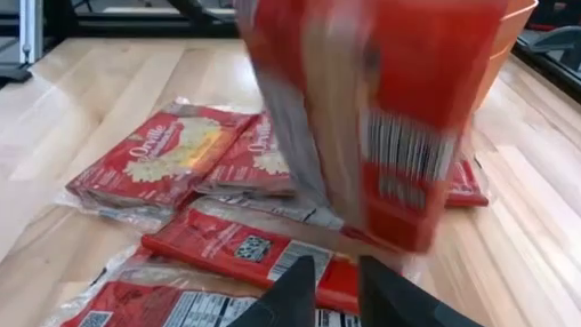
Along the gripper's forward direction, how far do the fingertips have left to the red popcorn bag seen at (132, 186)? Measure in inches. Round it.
7 inches
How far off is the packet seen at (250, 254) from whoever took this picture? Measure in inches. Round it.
9 inches
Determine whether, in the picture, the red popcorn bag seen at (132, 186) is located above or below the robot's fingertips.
Above
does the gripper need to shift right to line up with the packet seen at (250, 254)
No
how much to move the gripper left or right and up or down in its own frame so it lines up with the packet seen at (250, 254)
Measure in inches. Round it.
Left by 2 inches, down by 2 inches
